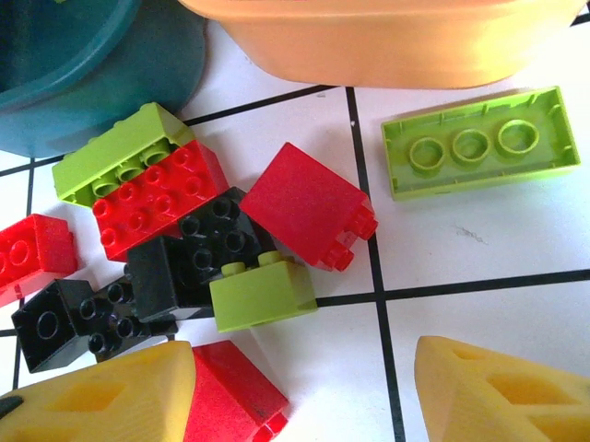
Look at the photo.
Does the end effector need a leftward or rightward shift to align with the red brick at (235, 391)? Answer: Left.
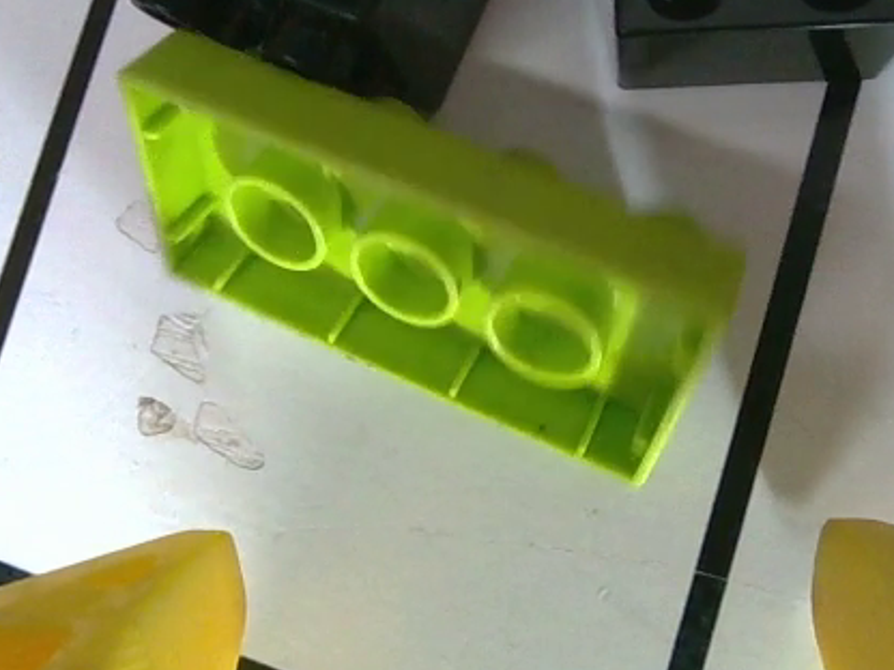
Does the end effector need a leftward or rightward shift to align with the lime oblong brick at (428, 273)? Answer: Left.
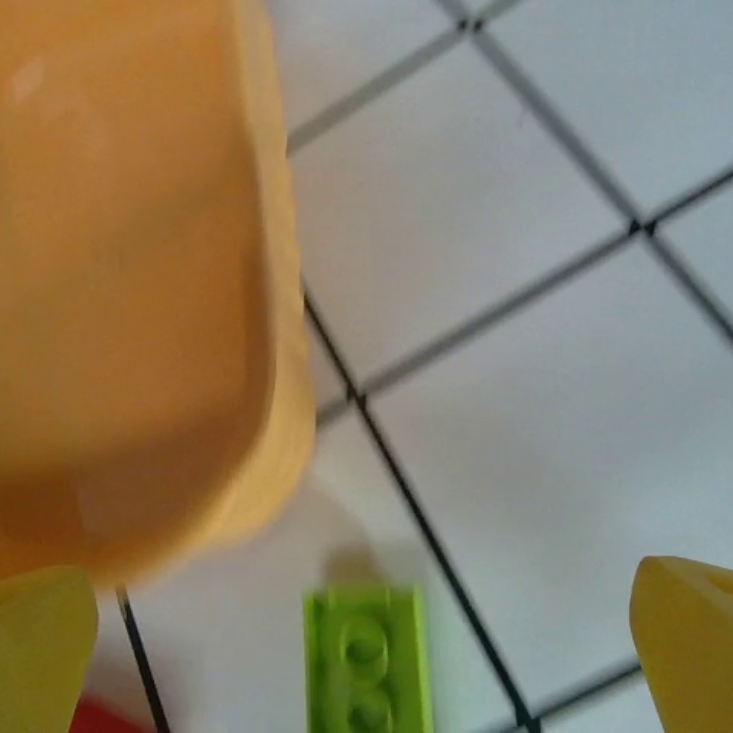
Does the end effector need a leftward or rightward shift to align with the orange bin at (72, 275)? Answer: Left.
